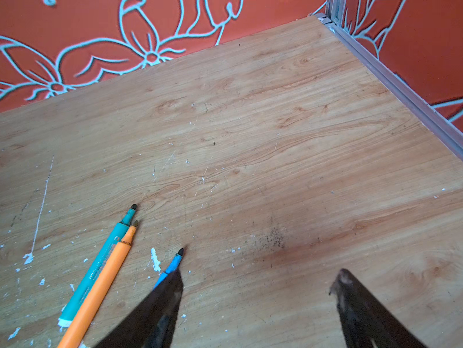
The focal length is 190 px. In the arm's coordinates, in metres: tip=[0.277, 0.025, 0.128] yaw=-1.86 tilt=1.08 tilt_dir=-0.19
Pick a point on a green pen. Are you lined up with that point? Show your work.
Green pen: at (71, 308)
Going straight down, the gripper lands at: (278, 295)
Gap right in the picture ~ -0.208 m
Gap up in the picture ~ -0.009 m
Picture right, in the arm's axes = (cos(yaw), sin(yaw)) = (cos(-1.86), sin(-1.86)) = (-0.285, -0.958)
Picture up, in the arm's axes = (-sin(yaw), cos(yaw)) = (0.958, -0.285)
Move = gap right * picture right + gap up * picture up = -0.208 * (-0.285, -0.958) + (-0.009) * (0.958, -0.285) = (0.051, 0.202) m
Goal = tip + move = (0.277, 0.025) + (0.051, 0.202) = (0.328, 0.227) m
Distance to move = sqrt(0.051**2 + 0.202**2) = 0.208 m
Lined up (within 0.02 m)? 0.208 >= 0.02, so no
